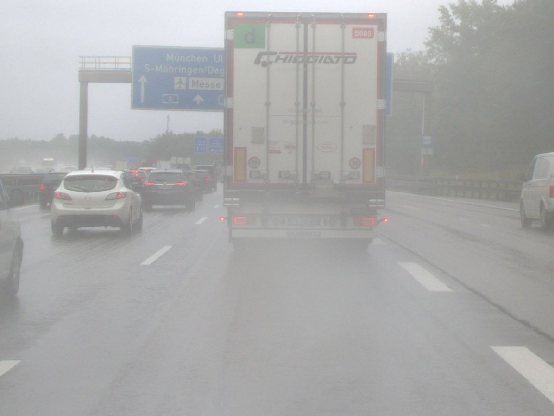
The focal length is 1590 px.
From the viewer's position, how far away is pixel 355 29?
2511 centimetres

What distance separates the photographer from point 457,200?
986 inches

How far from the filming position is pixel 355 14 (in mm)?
25095

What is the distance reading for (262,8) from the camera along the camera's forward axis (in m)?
25.0

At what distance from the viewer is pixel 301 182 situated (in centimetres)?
2514

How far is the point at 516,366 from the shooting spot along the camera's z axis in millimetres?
12001

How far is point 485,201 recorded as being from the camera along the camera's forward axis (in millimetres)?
25004

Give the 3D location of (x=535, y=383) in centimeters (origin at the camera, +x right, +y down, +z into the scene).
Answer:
(186, 125, 1141)

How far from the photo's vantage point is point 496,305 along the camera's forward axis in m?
25.1

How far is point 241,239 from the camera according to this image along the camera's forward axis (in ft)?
82.7
